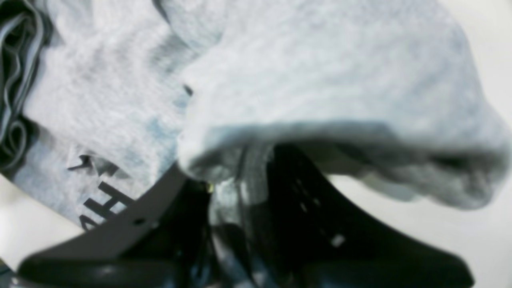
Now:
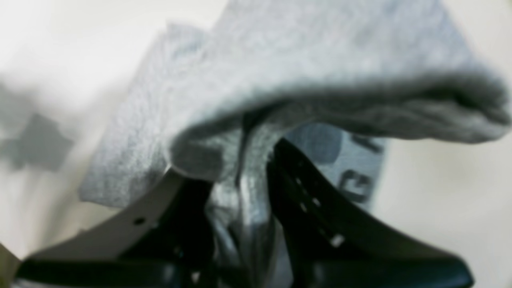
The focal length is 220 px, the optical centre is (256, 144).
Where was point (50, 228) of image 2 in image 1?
out of view
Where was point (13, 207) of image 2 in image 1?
out of view
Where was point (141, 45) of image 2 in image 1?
out of view
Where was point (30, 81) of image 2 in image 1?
out of view
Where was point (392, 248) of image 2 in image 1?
on the gripper
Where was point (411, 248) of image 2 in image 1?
on the gripper
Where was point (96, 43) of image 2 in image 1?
out of view
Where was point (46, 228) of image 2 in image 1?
out of view
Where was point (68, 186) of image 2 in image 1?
out of view
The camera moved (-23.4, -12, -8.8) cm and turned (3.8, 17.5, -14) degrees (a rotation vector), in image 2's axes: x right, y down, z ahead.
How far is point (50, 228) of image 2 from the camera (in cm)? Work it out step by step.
In image 1: out of view, so can't triangulate
Estimated depth: about 18.6 cm
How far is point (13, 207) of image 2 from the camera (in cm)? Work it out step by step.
In image 1: out of view, so can't triangulate
Estimated depth: about 18.3 cm
